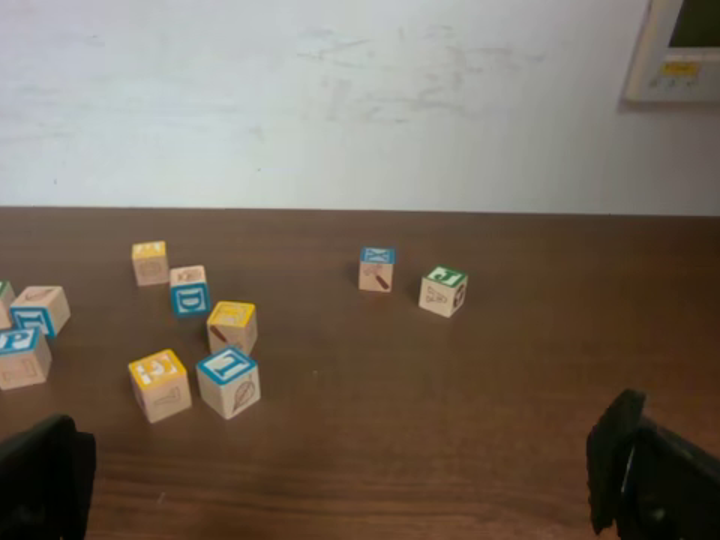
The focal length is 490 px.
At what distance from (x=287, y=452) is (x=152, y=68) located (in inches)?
18.43

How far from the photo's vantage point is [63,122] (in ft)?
1.860

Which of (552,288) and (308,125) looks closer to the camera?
(552,288)

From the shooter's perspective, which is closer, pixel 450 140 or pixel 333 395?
pixel 333 395

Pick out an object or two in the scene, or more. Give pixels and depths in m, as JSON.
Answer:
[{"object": "wall", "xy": [290, 90], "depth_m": 0.571}]

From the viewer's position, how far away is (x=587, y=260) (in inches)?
22.10

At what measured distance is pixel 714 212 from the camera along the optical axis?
697 millimetres

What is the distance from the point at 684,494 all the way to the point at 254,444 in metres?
0.270

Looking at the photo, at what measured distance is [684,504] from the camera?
0.077 meters

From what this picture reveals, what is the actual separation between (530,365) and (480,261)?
16.9 centimetres

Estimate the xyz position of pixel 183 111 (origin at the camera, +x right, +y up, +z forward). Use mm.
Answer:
(-214, 192, 573)

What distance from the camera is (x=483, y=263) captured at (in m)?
0.540

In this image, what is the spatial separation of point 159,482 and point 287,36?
47.1 cm

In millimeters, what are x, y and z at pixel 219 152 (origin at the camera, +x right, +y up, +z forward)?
(-178, 149, 602)

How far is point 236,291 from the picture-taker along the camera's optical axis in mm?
463

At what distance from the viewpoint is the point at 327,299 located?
0.462 meters

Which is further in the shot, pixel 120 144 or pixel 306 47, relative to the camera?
pixel 120 144

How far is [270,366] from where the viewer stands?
37.3 centimetres
